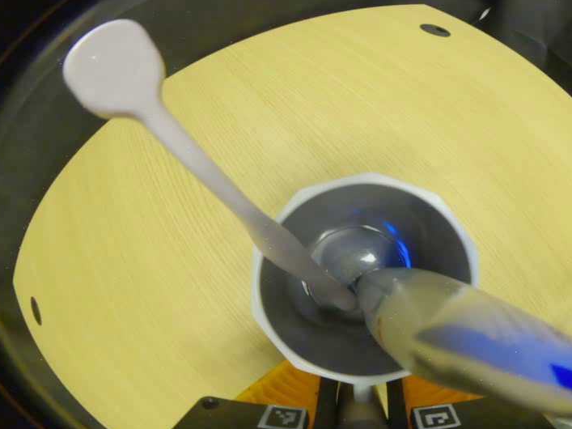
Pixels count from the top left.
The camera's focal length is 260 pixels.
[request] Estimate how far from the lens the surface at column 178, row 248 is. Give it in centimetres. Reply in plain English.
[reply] Roughly 25.6 centimetres.
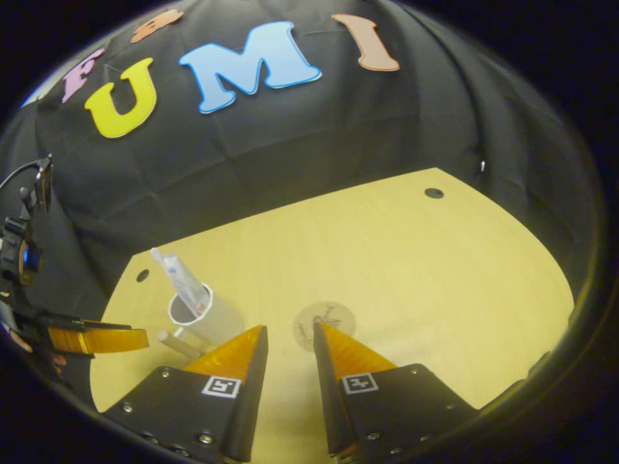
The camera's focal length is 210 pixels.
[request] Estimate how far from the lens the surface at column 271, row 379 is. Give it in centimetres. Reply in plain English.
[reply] Roughly 20.0 centimetres.
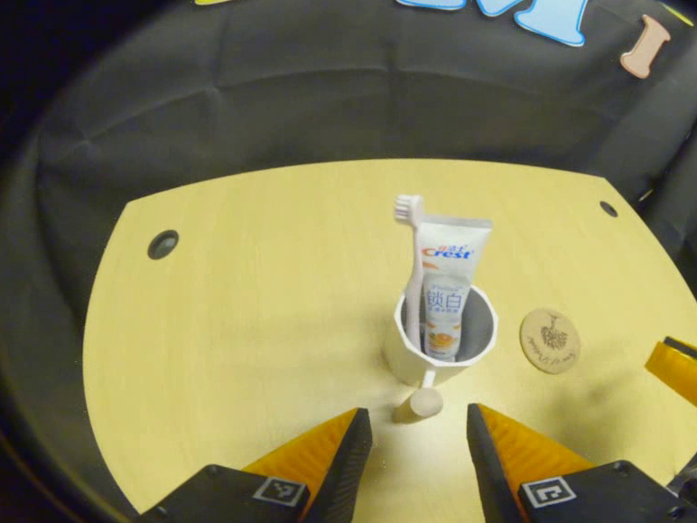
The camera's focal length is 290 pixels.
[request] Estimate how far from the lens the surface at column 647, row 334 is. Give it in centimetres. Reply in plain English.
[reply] Roughly 26.3 centimetres.
